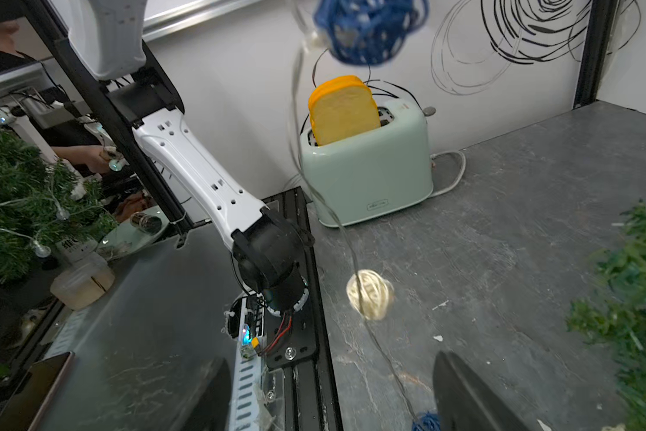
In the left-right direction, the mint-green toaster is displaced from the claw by 62 mm to the right.
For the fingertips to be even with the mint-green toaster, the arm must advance 401 mm.
